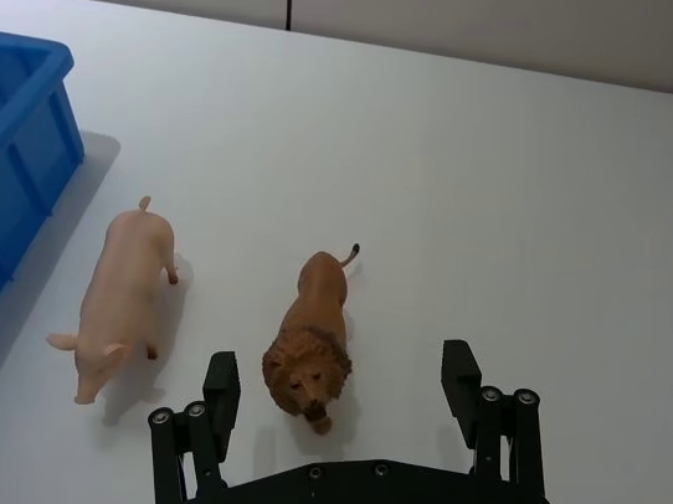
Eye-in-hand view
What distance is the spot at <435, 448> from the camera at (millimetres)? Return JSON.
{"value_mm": 223}
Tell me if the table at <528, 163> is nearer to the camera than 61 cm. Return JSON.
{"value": true}
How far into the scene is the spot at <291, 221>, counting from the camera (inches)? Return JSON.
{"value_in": 11.9}
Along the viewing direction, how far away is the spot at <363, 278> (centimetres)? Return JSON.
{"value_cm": 28.1}
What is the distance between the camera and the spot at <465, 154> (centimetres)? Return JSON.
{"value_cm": 36.4}
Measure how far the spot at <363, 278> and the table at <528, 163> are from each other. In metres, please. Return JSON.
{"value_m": 0.174}
